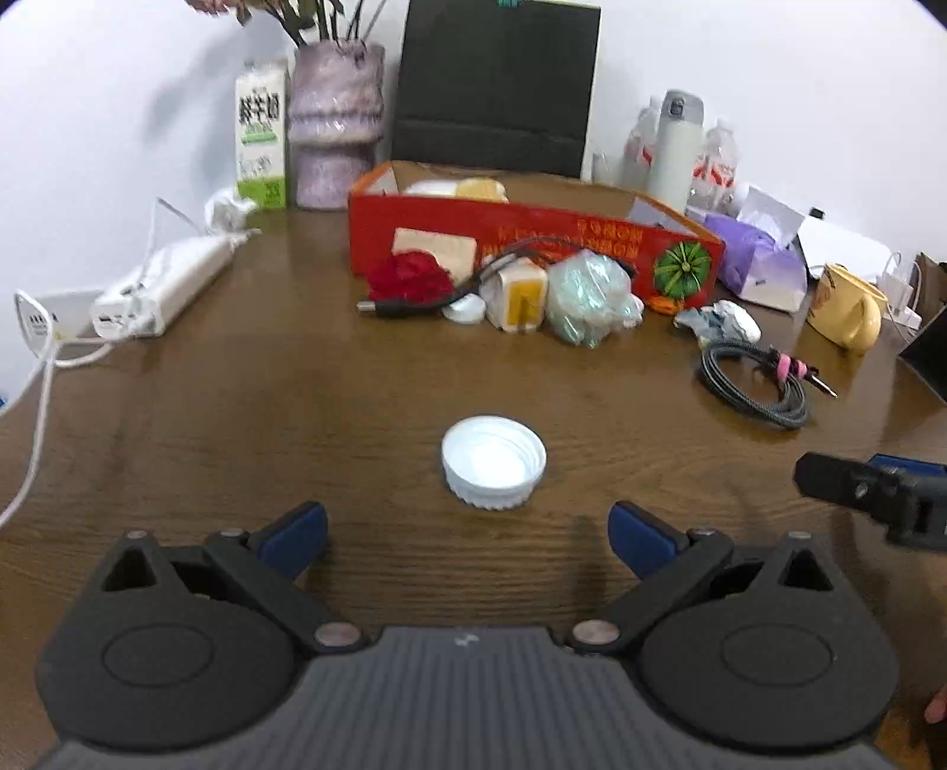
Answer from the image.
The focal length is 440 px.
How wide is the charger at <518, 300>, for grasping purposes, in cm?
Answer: 4.3 cm
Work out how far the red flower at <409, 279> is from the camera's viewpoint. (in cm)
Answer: 28.5 cm
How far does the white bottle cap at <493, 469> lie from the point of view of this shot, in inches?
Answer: 6.6 in
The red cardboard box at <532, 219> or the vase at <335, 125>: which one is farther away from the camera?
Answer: The vase
